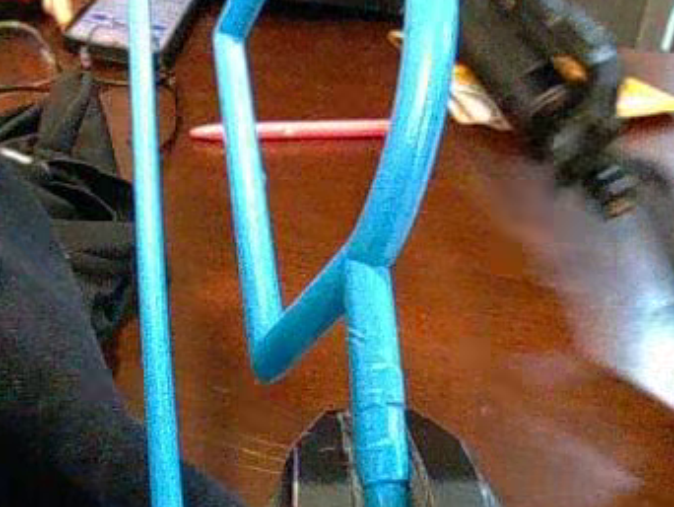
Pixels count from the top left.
Input: Depth check: which is nearer the camera, the spot at 617,298 or the spot at 18,450?
Output: the spot at 18,450
Input: Is it the case that the spot at 14,433 is closer to the camera than the spot at 653,143? Return a boolean.
Output: true
Input: i need the depth for the spot at 20,73
Output: 21.5 in
Input: From the spot at 69,314, how far is the spot at 148,152?
Output: 1.9 in
Input: What's the range from the camera to the spot at 69,314?
Output: 8.2 in
